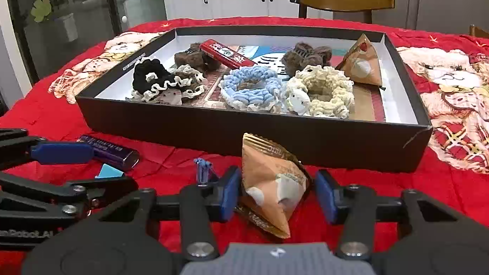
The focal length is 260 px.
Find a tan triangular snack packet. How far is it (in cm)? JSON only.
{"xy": [274, 177], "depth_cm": 12.7}
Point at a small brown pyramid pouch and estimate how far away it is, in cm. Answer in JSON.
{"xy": [360, 63], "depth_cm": 25.6}
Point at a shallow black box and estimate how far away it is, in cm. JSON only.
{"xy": [391, 146], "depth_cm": 16.4}
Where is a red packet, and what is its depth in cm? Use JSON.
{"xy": [232, 59], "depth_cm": 28.8}
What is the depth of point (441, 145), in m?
0.194
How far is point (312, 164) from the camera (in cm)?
18.7
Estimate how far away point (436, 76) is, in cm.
30.5
